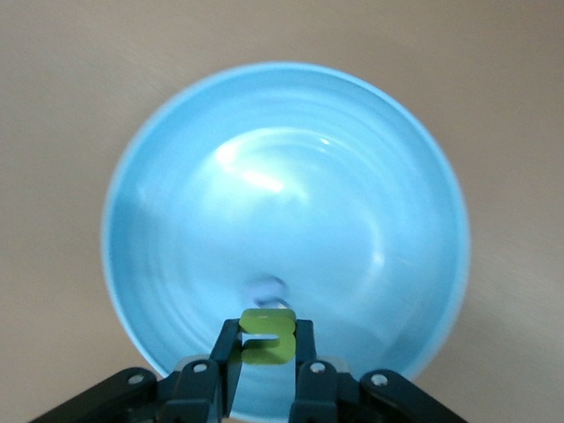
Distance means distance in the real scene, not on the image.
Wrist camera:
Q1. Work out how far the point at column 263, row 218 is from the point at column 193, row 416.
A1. approx. 5.5 inches

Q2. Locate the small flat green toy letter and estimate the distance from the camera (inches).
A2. column 286, row 342, 5.8 inches

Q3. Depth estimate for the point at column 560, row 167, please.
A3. approx. 8.3 inches

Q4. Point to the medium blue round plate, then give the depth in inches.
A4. column 176, row 178, 8.4 inches

